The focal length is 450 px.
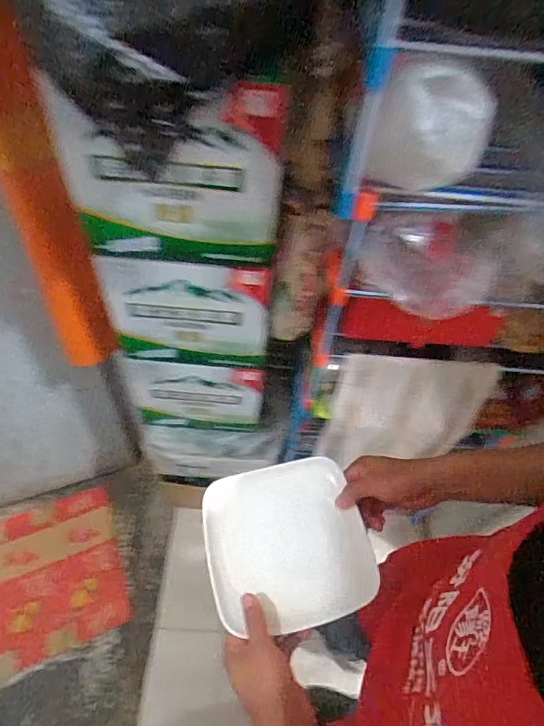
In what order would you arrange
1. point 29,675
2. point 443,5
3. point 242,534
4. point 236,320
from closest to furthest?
point 443,5, point 242,534, point 236,320, point 29,675

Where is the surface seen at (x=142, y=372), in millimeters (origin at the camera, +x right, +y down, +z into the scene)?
(-288, 22, 1011)

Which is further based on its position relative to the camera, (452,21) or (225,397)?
(225,397)

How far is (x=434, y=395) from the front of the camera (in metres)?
0.984

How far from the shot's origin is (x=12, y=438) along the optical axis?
1356 millimetres

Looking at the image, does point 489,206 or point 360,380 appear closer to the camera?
point 489,206

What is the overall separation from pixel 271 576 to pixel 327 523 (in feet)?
0.314

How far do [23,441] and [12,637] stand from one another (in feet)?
2.112

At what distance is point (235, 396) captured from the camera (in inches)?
42.35

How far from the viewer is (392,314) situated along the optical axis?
2.987 feet

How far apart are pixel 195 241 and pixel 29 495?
4.615 ft

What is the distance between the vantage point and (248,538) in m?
0.565

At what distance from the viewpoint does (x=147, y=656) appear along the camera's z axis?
1402mm

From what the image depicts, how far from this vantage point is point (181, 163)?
1.959ft

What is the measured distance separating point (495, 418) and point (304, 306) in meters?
0.552

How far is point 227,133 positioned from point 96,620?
1522mm

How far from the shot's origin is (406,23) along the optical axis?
1.430 feet

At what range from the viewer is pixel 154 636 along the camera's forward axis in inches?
56.47

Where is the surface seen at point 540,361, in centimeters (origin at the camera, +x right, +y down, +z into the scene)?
(55.4, -0.2, 93.6)

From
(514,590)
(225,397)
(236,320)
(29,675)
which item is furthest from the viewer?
(29,675)

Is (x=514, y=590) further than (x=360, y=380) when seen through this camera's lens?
No

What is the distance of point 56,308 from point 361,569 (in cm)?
70.7

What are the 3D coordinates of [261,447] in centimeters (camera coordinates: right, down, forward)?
(-2.8, 22.4, 120.4)
